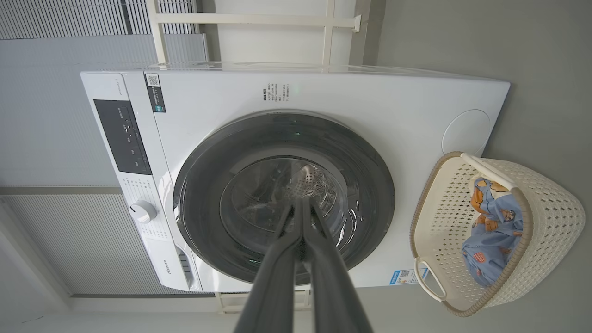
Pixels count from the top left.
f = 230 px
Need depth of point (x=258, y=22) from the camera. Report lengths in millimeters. Around 981 millimeters.
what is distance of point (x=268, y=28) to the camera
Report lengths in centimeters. About 107.0 centimeters.
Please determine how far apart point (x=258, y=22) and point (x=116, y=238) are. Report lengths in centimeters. 173.0 centimeters
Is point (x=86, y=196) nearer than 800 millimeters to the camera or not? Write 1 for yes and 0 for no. 0
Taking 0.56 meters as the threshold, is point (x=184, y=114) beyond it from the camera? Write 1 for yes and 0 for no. 0
